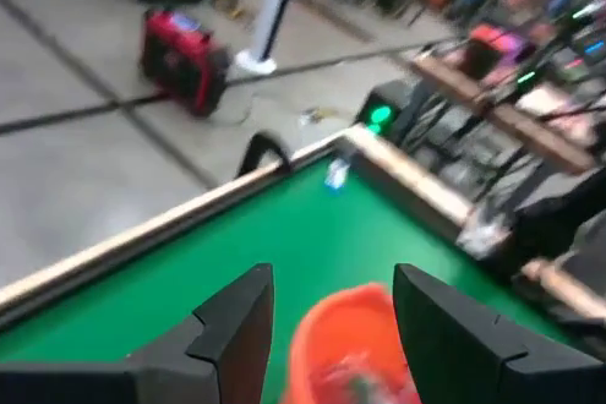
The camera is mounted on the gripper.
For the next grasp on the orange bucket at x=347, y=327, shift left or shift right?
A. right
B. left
A.
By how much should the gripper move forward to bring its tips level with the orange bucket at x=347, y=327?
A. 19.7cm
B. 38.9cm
A.
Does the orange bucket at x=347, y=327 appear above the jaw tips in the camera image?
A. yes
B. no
B.
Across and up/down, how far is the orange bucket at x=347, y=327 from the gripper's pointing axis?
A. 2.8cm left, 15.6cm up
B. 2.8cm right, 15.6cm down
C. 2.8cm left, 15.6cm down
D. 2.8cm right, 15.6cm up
B.
